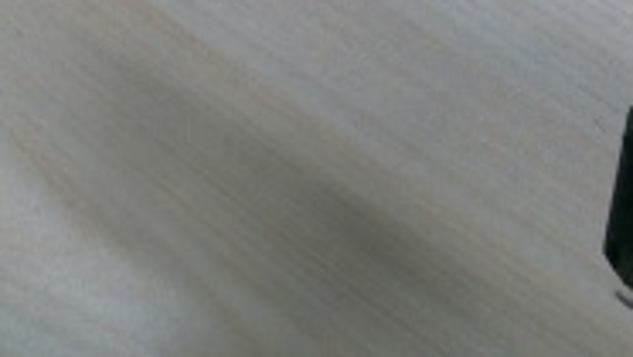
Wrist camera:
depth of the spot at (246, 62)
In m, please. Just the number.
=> 0.145
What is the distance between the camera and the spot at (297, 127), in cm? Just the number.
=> 14.7
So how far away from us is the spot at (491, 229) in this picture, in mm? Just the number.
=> 150
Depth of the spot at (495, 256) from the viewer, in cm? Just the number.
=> 15.0
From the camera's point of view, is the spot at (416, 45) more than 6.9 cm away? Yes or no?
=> Yes.
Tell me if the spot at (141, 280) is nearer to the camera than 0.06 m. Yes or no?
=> No.
